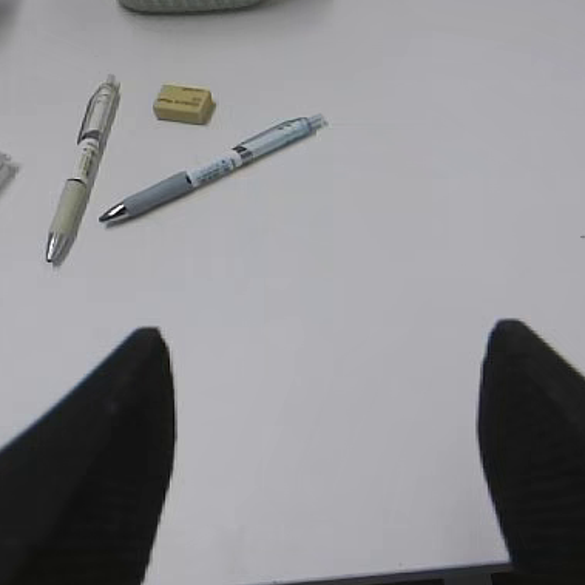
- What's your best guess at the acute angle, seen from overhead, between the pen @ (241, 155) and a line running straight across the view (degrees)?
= 30
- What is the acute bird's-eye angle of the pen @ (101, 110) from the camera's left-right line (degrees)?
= 87
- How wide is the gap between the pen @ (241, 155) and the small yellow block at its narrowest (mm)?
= 34
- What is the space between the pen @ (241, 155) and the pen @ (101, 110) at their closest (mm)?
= 12
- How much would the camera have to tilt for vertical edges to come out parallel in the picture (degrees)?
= 57
